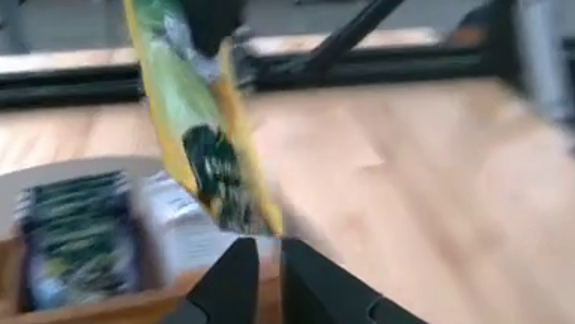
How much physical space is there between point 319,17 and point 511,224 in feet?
9.973

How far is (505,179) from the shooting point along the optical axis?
1.451ft

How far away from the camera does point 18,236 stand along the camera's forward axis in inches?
10.31

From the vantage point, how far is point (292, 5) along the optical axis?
3.482 meters

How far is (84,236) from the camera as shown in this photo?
270 mm

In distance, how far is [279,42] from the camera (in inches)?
26.98

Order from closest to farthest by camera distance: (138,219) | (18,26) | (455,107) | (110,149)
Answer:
(138,219)
(110,149)
(455,107)
(18,26)

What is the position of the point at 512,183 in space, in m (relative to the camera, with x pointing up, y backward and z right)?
(-0.019, -0.436, 0.188)

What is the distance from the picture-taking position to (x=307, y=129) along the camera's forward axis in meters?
0.501

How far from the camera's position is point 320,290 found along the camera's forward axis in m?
0.078

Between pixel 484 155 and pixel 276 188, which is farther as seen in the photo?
pixel 484 155

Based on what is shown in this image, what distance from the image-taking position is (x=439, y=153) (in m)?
0.474

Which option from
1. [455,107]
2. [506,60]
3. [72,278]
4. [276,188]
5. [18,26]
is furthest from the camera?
[18,26]

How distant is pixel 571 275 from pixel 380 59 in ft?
1.138

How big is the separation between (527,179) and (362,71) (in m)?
0.225

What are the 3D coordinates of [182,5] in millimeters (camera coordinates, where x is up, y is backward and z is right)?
(47, -144, -32)

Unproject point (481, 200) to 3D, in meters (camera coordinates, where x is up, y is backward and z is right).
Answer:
(-0.031, -0.415, 0.155)

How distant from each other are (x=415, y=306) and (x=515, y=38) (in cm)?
39.7

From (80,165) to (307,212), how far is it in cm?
21.4

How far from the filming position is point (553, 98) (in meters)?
0.546

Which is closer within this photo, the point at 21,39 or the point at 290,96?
the point at 290,96
